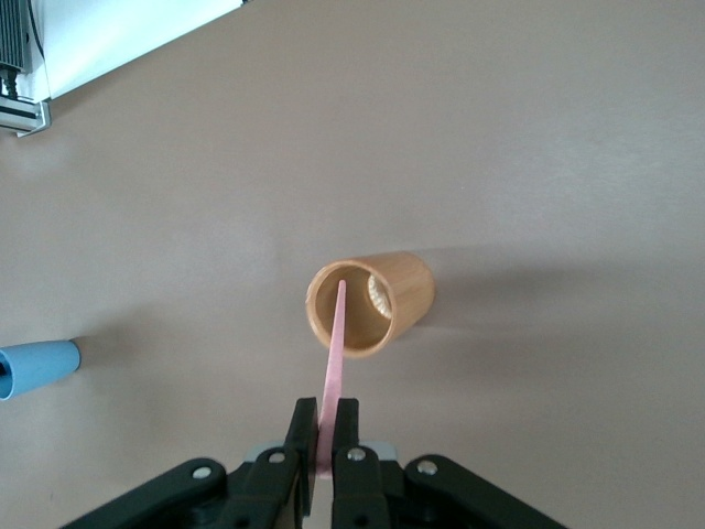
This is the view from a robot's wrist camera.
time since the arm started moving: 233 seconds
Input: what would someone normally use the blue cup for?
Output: it's normally used for holding drinks.
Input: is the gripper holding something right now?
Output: yes, it is
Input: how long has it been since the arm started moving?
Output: it's been 233 seconds since the arm started moving.
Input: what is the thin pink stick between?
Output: the black gripper fingers
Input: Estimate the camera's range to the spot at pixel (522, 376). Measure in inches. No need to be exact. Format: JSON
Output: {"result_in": 16}
